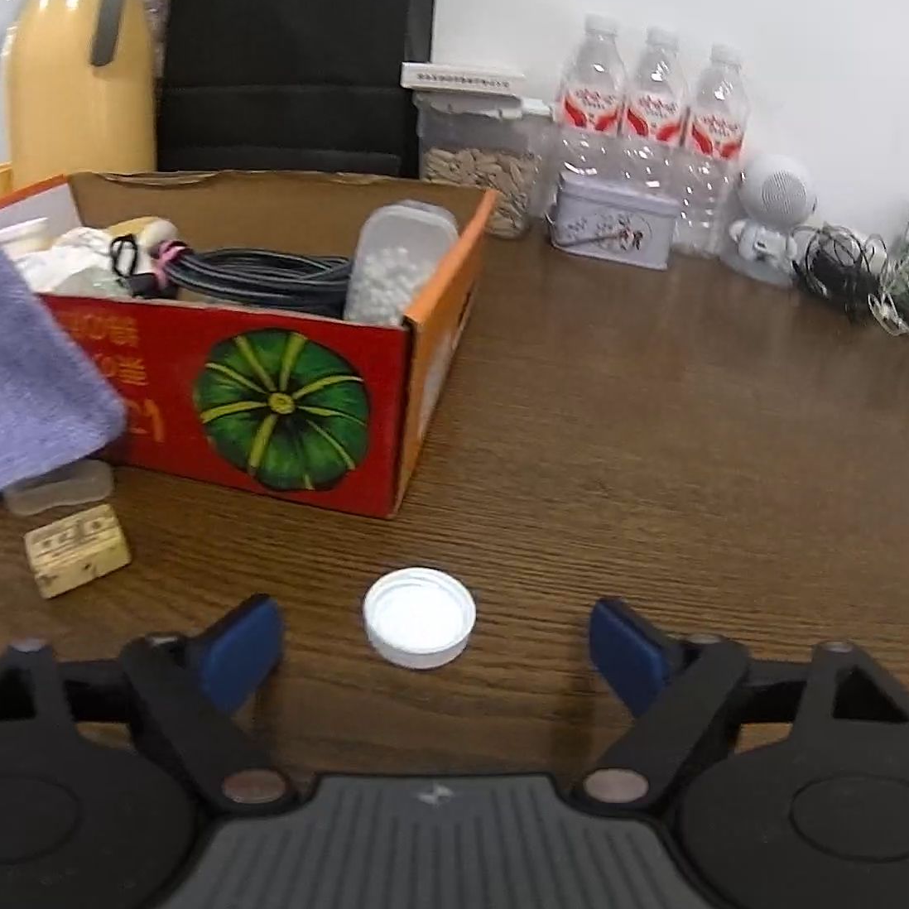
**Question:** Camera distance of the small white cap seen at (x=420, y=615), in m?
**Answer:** Its depth is about 0.163 meters.

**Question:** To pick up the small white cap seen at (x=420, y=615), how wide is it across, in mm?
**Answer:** About 30 millimeters.

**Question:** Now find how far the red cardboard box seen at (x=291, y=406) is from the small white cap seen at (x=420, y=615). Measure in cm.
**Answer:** About 7.2 centimeters, straight-line.

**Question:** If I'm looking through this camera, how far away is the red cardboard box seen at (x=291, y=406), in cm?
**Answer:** 18.1 centimeters, roughly.

